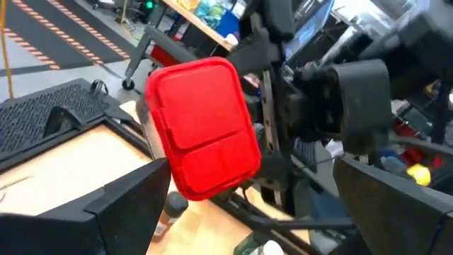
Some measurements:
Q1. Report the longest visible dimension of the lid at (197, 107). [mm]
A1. about 65mm

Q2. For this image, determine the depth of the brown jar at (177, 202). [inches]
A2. about 16.2in

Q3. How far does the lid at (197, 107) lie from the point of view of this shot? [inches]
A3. about 4.4in

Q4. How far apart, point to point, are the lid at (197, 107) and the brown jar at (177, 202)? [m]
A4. about 0.342m

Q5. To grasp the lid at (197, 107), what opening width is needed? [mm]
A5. about 46mm

